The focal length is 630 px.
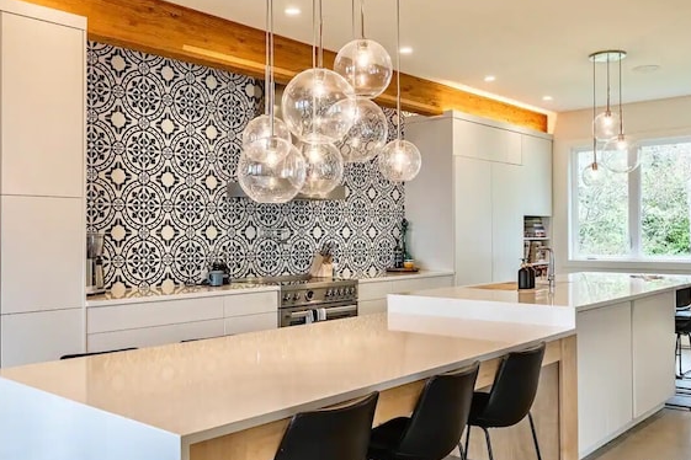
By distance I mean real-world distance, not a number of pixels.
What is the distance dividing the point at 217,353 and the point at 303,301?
91.3 inches

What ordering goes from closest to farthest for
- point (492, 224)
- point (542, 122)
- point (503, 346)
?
point (503, 346) < point (492, 224) < point (542, 122)

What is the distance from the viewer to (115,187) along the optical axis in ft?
14.0

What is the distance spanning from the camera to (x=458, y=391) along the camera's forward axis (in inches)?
88.0

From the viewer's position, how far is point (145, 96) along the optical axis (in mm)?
4460

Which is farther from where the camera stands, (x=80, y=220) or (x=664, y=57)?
(x=664, y=57)

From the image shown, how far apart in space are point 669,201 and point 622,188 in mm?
565

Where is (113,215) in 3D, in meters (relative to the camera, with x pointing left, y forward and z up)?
(1.54, 4.27, 0.09)

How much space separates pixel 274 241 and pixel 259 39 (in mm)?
1626

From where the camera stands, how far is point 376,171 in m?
6.38

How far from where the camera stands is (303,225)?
5.58 metres

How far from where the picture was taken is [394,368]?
7.13 ft

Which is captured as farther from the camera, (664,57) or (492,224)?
(492,224)

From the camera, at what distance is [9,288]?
10.9 ft

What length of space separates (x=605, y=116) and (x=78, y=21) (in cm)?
389

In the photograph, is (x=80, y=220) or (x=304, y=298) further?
(x=304, y=298)

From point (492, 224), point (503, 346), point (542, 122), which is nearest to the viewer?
point (503, 346)

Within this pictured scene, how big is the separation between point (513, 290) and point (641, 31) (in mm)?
2372

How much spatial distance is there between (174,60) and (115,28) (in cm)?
72

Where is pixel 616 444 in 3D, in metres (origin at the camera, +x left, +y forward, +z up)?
(-1.63, 3.77, -1.29)

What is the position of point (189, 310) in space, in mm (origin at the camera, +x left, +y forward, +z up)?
(998, 4073, -515)

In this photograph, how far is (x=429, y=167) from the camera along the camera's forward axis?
6453mm

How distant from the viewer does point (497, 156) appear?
22.5ft
